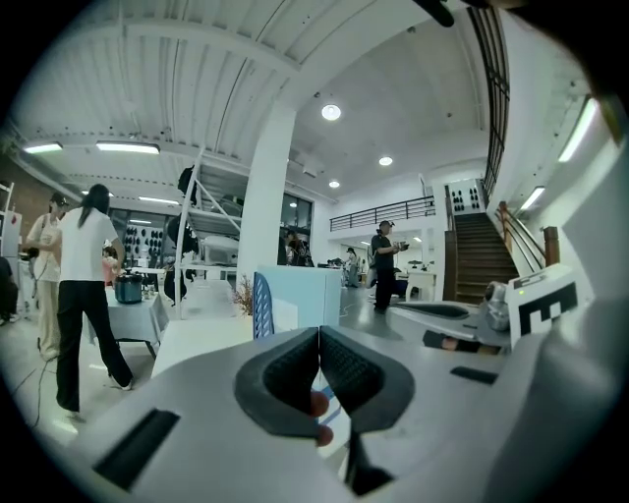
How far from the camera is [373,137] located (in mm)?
4337

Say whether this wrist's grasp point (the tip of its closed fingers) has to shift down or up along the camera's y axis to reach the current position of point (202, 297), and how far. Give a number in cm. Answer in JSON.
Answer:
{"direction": "down", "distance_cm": 47.3}

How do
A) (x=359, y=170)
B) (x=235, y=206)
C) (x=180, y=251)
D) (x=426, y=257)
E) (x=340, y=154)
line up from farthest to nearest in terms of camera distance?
(x=359, y=170), (x=340, y=154), (x=426, y=257), (x=235, y=206), (x=180, y=251)

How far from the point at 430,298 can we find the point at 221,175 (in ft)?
9.836

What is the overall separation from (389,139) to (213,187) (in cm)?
590.2

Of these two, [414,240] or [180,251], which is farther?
[414,240]

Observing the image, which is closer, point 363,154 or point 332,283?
point 332,283

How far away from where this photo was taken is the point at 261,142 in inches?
42.08

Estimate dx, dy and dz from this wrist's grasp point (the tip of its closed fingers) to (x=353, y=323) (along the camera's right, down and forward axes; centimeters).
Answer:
(52.2, 94.5, 183.8)

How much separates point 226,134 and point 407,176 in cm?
677.8

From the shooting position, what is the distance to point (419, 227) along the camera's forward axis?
16.306 feet

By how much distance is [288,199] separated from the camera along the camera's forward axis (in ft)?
23.599

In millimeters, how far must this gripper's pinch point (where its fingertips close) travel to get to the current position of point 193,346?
643

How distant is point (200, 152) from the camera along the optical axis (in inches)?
34.95

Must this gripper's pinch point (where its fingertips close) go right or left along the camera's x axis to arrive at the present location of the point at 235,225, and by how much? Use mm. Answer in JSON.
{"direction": "left", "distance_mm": 659}

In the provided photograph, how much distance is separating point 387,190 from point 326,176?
9.800 ft

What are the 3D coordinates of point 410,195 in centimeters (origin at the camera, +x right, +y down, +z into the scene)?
(393.5, -238.8, 535.5)

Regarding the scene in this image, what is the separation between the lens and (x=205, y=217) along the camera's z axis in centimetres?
108.7

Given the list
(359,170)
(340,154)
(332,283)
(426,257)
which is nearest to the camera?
(332,283)

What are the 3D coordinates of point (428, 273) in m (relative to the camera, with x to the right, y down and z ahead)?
(1.656, 0.300, 1.857)

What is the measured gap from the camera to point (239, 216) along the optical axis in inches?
49.10

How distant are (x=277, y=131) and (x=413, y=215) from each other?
589.9 cm

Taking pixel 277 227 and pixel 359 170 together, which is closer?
pixel 277 227

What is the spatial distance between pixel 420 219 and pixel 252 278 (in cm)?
615.2

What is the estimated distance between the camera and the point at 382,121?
3630 millimetres

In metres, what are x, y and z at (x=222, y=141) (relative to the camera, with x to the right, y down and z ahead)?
(-1.492, -1.787, 1.816)

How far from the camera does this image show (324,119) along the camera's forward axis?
12.513 feet
